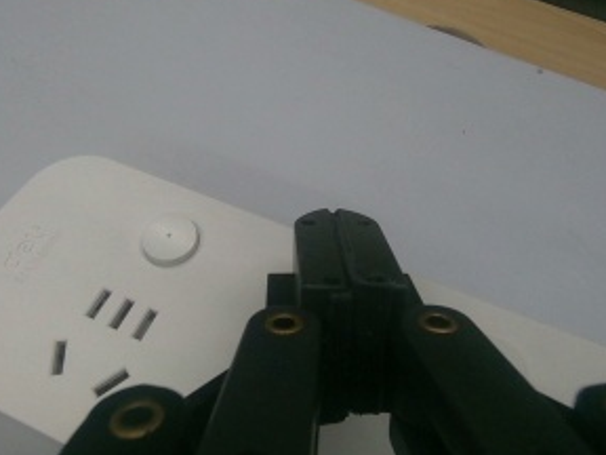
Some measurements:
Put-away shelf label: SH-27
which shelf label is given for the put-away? SH-27
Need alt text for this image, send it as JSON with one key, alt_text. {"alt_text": "Closed black robot gripper above a white power strip on a pale surface"}
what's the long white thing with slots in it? a power strip
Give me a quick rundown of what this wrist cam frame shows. A black gripper with its jaws closed sits over a white power strip on a pale grey-blue surface. The strip has slotted socket openings and a round button on the left side. A bit of wood-coloured surface shows at the top right.
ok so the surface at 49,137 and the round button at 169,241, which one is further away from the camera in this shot That's the surface at 49,137.
